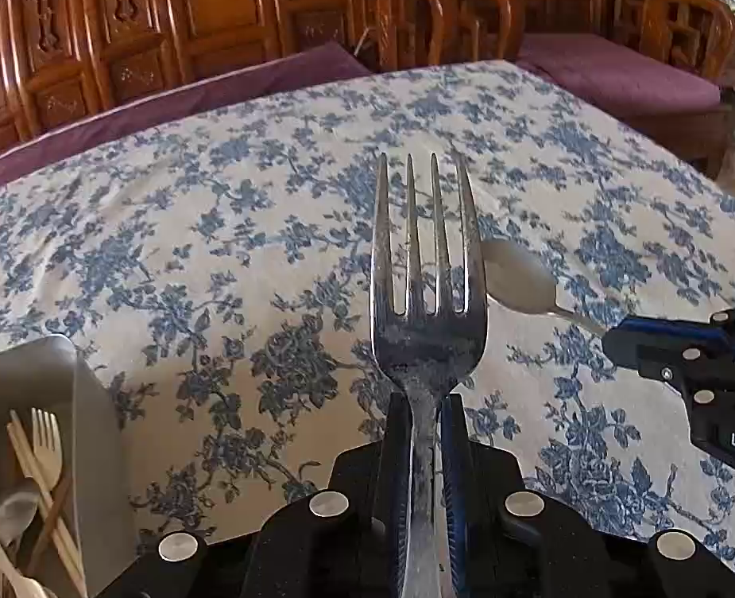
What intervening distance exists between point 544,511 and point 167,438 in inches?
8.85

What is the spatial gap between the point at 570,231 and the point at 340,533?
326 mm

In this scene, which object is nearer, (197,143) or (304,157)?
(304,157)

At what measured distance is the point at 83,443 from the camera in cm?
18.8

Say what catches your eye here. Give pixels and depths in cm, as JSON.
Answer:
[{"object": "grey metal utensil tray", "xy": [97, 422], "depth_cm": 21.6}, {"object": "metal fork", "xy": [430, 346], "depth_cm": 13.3}, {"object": "spoon", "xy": [518, 283], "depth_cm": 22.7}]

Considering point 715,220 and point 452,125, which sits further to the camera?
point 452,125

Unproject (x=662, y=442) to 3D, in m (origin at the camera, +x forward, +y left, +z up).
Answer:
(0.212, -0.150, -0.076)

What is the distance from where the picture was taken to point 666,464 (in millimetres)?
203

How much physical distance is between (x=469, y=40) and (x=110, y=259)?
2.608ft

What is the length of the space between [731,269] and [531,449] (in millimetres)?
233

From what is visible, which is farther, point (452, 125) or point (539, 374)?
point (452, 125)

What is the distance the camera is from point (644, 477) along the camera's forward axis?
0.658 feet

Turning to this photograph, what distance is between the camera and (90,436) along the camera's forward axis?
20.1 cm

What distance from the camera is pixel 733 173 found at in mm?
1268

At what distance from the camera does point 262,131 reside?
51.9 cm

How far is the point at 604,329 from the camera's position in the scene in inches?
10.44

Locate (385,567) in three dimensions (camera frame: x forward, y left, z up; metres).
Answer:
(0.068, -0.002, -0.042)

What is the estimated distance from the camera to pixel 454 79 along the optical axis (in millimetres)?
611
